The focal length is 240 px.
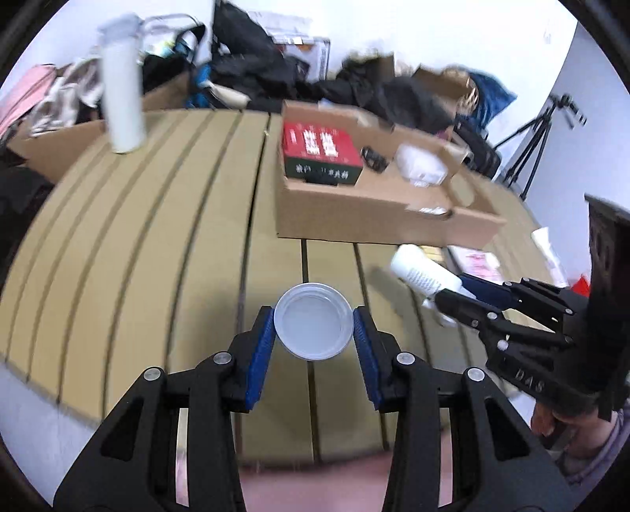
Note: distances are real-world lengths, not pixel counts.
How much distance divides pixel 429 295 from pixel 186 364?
19.7 cm

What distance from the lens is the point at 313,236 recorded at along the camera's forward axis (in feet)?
0.825

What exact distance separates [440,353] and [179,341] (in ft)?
0.797

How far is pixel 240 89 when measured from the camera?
1.577ft

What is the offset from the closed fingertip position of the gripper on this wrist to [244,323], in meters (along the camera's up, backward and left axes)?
(-0.025, -0.057, 0.056)

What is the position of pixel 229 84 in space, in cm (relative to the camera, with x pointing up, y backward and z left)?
(40.7, -46.5, 20.5)

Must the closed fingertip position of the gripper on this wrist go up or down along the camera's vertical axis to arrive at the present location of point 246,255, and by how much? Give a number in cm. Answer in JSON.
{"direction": "up", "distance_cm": 3.1}

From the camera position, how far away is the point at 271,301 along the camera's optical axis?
0.205 m

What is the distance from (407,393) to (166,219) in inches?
10.30

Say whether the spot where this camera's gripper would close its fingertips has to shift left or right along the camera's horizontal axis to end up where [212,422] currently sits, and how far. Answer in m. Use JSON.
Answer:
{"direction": "left", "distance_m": 0.026}

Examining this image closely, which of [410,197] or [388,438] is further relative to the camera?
[410,197]

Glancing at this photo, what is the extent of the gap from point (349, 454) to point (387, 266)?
0.193m

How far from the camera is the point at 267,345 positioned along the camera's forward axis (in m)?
0.097

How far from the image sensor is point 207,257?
0.704 feet

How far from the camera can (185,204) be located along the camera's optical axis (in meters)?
0.245

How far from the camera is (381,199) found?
0.715 feet

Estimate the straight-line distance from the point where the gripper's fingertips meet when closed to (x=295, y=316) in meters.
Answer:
0.022

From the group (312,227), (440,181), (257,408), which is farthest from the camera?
(440,181)

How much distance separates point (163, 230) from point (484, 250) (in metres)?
0.459

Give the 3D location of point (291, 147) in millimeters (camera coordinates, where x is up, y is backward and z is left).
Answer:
(131, -290, 28)

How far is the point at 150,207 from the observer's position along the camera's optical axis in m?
0.230

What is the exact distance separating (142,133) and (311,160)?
0.927ft

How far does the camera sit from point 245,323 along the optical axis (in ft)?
0.616

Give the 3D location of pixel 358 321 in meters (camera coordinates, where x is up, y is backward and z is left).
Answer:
(-0.032, -0.105, -0.020)

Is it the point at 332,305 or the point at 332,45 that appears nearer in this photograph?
the point at 332,305

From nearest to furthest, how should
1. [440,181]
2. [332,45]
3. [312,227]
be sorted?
[312,227]
[440,181]
[332,45]

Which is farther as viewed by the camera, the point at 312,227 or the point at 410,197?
the point at 410,197
